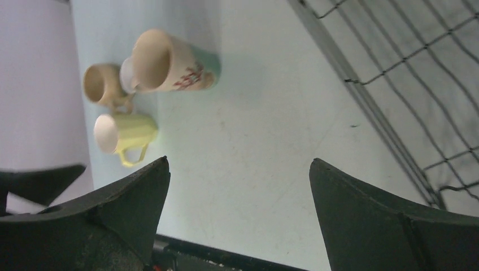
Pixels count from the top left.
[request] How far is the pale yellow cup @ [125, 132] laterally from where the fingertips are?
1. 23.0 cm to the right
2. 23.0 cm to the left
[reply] 2
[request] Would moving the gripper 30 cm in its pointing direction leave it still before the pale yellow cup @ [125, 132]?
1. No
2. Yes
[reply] 1
